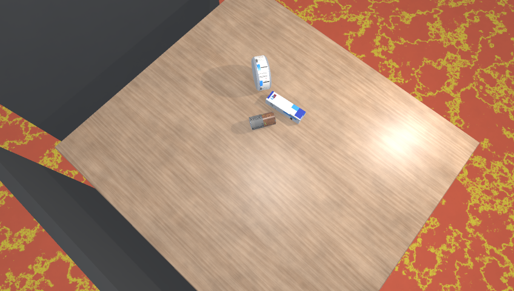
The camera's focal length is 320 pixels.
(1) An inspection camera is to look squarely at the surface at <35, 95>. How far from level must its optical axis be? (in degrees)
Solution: 0
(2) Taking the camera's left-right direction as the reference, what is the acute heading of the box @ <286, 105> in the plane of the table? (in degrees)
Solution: 35
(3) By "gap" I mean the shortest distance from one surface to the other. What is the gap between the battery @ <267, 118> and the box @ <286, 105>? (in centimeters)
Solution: 1.7
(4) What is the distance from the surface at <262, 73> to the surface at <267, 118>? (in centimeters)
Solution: 10.8
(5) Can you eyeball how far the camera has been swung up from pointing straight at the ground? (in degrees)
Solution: 19
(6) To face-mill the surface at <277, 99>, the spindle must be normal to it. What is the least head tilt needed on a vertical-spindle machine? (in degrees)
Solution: 0
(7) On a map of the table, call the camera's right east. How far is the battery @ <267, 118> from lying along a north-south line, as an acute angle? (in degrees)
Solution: 72
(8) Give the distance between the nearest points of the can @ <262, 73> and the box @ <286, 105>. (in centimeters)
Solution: 0.9
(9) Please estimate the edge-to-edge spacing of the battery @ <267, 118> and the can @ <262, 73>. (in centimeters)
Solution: 5.9
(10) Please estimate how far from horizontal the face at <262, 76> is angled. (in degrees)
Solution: 43
